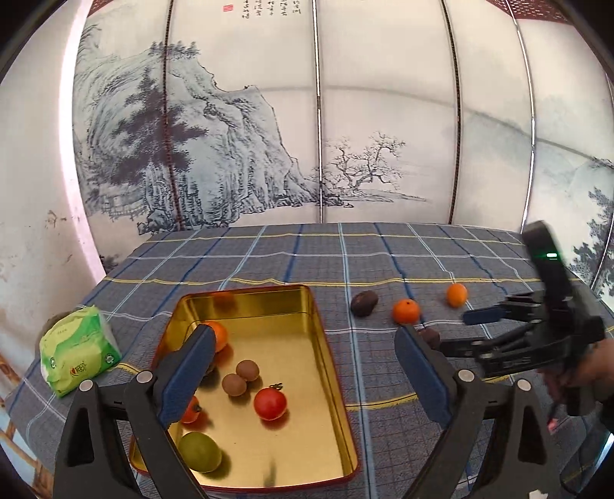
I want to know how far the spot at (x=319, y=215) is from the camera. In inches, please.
30.9
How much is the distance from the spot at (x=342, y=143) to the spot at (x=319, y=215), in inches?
10.0
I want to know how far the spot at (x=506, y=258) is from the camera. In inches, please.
17.4
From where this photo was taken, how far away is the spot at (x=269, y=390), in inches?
7.4
